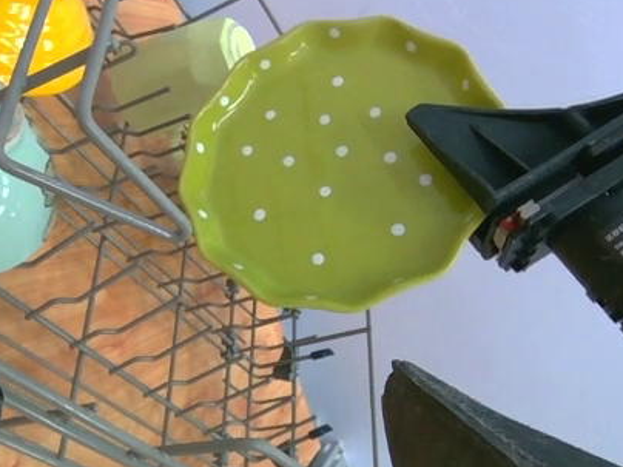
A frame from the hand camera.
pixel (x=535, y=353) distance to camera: 87 centimeters
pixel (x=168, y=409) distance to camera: 55 centimeters
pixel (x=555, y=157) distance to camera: 36 centimeters
